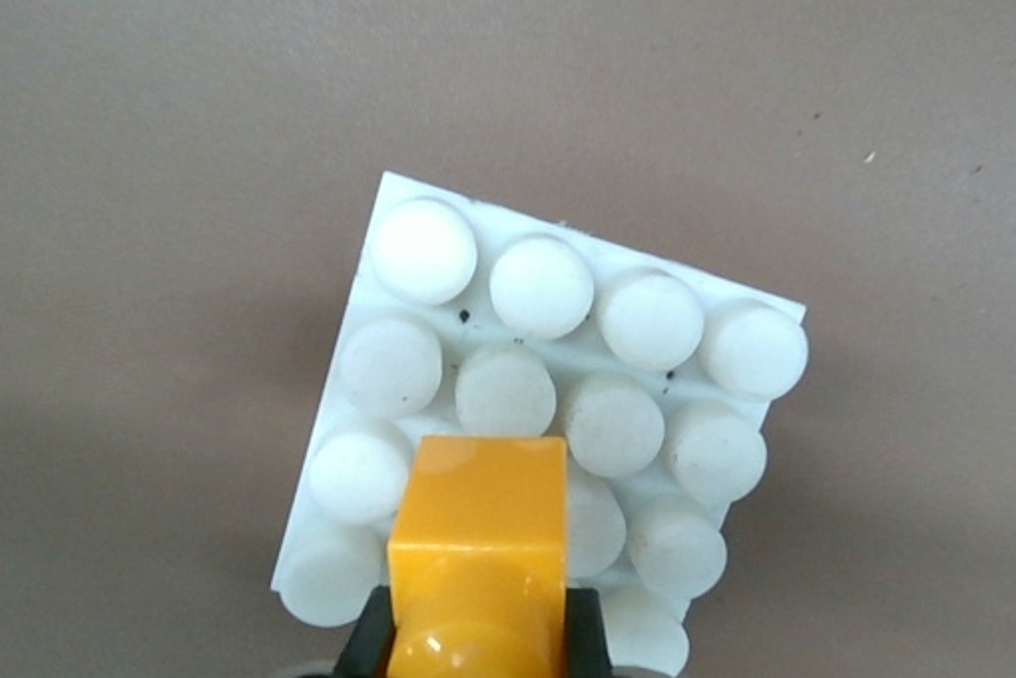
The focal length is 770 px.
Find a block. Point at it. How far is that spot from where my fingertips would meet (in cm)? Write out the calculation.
Where the fingertips would meet: pixel (483, 633), depth ≈ 16.4 cm
Block: pixel (479, 605), depth ≈ 12.6 cm
Forward = object depth − fingertip depth = 12.6 − 16.4 = -3.8 cm
Right of the fingertips ≈ 0.2 cm
Down from the fingertips ≈ -1.9 cm
Total distance = √(forward² + right² + down²) = √((-3.8)² + 0.2² + (-1.9)²) = 4.3 cm
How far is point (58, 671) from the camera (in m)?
0.234
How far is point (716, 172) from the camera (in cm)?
21.9
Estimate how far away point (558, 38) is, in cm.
20.6
